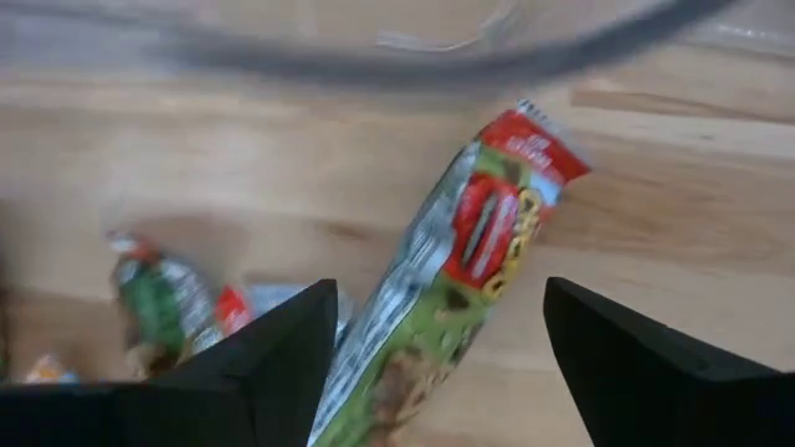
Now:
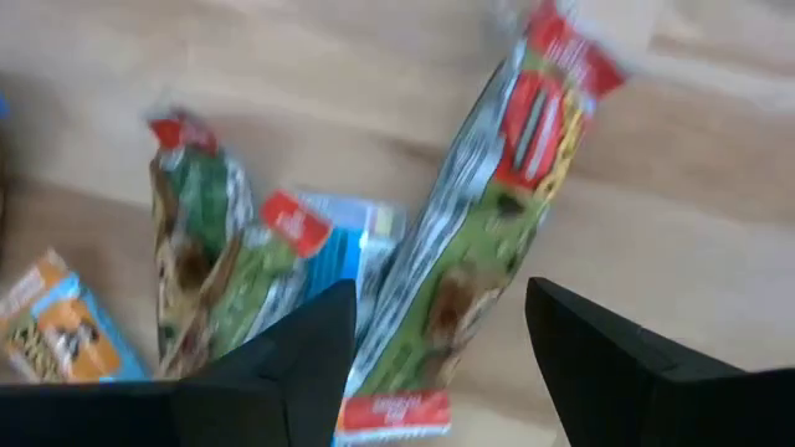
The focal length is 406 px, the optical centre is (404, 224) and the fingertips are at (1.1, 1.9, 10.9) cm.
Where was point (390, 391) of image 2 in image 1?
out of view
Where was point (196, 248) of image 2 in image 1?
[159, 352]
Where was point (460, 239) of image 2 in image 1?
[410, 321]
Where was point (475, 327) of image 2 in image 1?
[423, 405]
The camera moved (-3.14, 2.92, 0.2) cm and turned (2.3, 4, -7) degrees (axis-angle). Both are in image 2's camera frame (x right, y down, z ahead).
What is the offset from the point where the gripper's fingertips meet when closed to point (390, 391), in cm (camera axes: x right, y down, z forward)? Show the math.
Same point in image 1: out of view, so can't triangulate
Estimated depth ≈ 11.5 cm
Right of the camera = (x − centre x) × depth / focal length = (390 − 404) × 11.5 / 406 = -0.4 cm
Down from the camera = (y − centre y) × depth / focal length = (391 − 224) × 11.5 / 406 = 4.7 cm
Offset = (right, down, depth) − fingertips = (-0.4, 4.7, 11.5) − (1.1, 1.9, 10.9) = (-1.5, 2.8, 0.6) cm
Between the fingers? no
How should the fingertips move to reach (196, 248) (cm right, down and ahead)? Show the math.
Same point in image 1: (159, 352)
Lens distortion: small
Corrected for the turn = (159, 352) rotated by (-2.3, -4, 7) degrees = (99, 342)
Shift in x = 99 − 196 = -97 px
Pixels from centre = 99 − 404 = -305 px
Depth = (focal length × move right − pixels from centre × move ahead) / shift = (406 × (-3.14) − (-305) × 0.2) / (-97) = (-1274.84 − (-61)) / (-97) = -1213.84 / (-97) = 12.5 cm
Right of the camera = (x − centre x) × depth / focal length = (196 − 404) × 12.5 / 406 = -6.4 cm
Down from the camera = (y − centre y) × depth / focal length = (248 − 224) × 12.5 / 406 = 0.7 cm
Offset = (right, down, depth) − fingertips = (-6.4, 0.7, 12.5) − (1.1, 1.9, 10.9) = (-7.5, -1.2, 1.6) cm
Between the fingers? no
